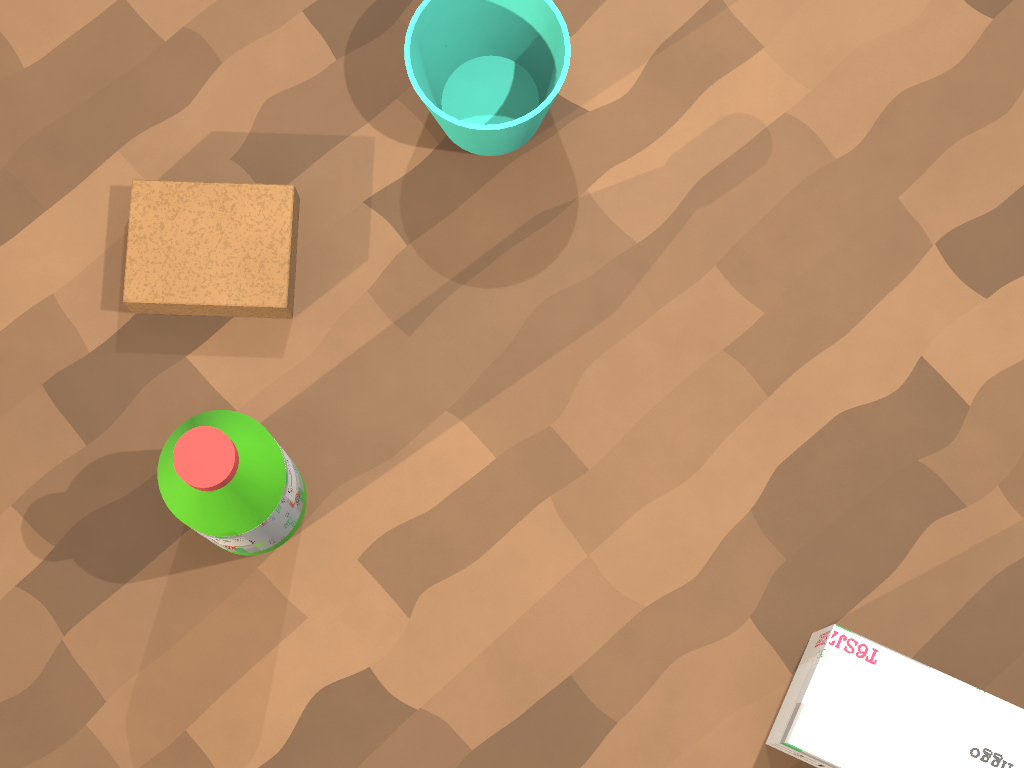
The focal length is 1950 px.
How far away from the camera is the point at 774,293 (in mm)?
1111

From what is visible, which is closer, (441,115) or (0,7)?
(441,115)

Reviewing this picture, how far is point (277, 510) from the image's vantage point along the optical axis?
1.002 m

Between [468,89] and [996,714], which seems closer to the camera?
[996,714]

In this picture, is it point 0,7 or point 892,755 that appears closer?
point 892,755

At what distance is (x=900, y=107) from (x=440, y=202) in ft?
0.896

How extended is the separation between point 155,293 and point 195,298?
23 mm

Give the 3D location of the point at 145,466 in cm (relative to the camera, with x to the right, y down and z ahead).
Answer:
(-20.6, 4.6, 109.6)

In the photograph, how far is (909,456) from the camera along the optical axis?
1093 mm

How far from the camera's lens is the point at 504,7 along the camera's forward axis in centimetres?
108.2

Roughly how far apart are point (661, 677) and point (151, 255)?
0.368 metres

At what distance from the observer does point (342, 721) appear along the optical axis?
1.069m

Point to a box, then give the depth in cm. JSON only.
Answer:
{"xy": [212, 249], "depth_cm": 108.8}

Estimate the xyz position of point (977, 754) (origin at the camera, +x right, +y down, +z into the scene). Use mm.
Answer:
(235, 187, 984)

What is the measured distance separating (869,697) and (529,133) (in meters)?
0.362

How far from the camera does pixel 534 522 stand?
108.8cm

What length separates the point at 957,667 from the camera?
1072 mm

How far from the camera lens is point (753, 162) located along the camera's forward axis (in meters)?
1.126
